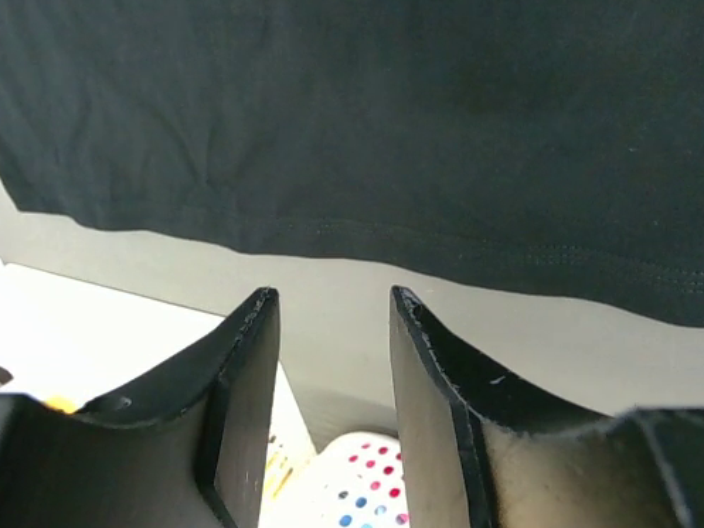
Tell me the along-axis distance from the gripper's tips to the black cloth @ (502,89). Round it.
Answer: About 6 centimetres.
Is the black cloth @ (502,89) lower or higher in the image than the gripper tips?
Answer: Higher.
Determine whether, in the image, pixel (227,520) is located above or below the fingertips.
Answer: Below.
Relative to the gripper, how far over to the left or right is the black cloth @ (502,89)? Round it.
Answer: 5 centimetres to the right.
